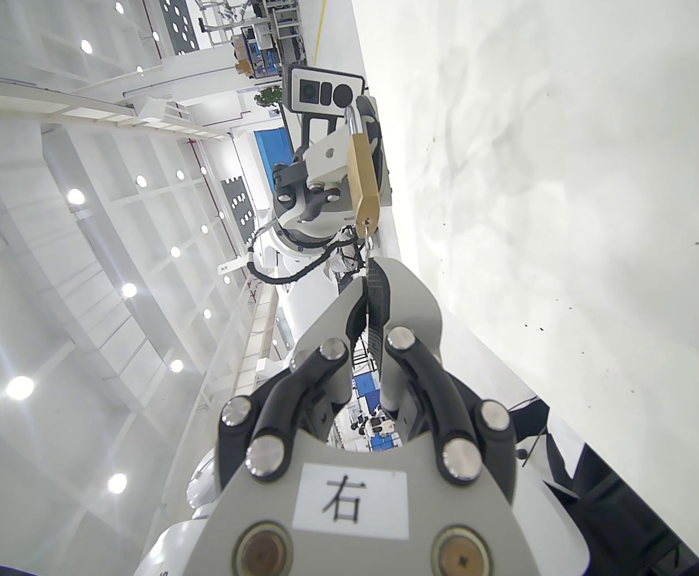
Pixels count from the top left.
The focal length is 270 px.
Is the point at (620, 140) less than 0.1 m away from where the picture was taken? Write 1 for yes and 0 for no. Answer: 0
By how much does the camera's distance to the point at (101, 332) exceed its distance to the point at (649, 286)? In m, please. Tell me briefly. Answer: The extra depth of the point at (101, 332) over the point at (649, 286) is 3.80 m.
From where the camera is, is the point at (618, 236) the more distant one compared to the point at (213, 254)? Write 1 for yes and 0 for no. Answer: 0
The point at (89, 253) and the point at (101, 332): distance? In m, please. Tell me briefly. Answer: distance from the point at (89, 253) to the point at (101, 332) is roughly 1.21 m
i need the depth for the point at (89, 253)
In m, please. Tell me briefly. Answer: The point at (89, 253) is at a depth of 3.95 m.
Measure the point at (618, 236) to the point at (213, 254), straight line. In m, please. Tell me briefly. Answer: The distance of the point at (618, 236) from the point at (213, 254) is about 7.35 m.
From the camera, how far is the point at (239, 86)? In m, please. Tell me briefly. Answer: The distance from the camera to the point at (239, 86) is 5.25 m.
